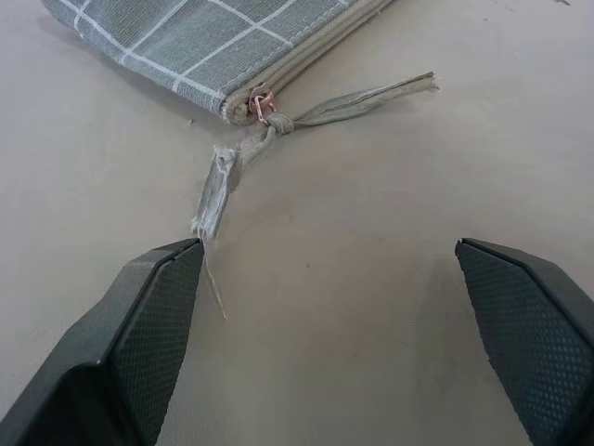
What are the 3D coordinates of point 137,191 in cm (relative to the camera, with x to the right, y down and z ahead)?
(-5.5, -1.2, 12.6)

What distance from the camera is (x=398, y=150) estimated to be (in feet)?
0.412

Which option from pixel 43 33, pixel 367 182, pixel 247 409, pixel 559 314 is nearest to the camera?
pixel 559 314

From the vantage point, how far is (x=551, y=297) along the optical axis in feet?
0.213

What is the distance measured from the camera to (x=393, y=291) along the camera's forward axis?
10.2 cm

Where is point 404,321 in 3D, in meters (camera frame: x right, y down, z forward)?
(0.028, 0.026, 0.098)

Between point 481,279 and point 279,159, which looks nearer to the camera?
point 481,279

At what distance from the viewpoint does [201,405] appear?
0.289 feet

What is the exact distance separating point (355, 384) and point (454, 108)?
0.102m

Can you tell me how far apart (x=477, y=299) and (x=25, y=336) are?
119 mm

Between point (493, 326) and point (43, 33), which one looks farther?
point (43, 33)

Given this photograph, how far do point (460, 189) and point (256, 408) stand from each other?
8.9cm

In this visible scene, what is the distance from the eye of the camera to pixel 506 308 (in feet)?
0.254

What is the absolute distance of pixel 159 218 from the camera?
0.119m

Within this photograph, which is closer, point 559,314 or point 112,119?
point 559,314

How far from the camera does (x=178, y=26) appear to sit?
15.6 centimetres

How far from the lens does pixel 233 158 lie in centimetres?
11.3

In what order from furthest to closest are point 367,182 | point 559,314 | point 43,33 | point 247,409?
point 43,33 > point 367,182 > point 247,409 > point 559,314

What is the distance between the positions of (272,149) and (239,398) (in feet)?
0.262

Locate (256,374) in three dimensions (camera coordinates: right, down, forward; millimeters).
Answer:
(-10, 38, 92)

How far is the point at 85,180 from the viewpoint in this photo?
0.130 meters

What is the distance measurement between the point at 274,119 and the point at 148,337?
0.285 feet

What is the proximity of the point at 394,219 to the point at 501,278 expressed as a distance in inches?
1.55
